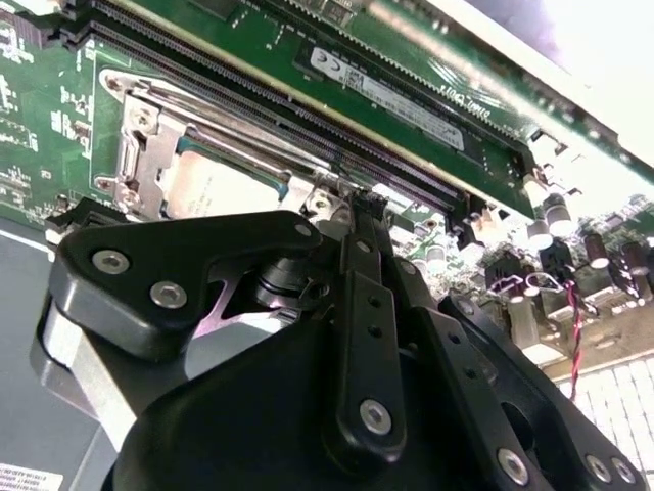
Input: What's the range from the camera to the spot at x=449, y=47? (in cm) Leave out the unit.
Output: 4.2
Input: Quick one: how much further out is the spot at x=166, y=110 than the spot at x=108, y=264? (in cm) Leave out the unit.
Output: 6.2
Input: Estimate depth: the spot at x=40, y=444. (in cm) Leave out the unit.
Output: 17.1
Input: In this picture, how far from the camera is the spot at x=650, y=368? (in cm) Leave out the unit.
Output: 14.8
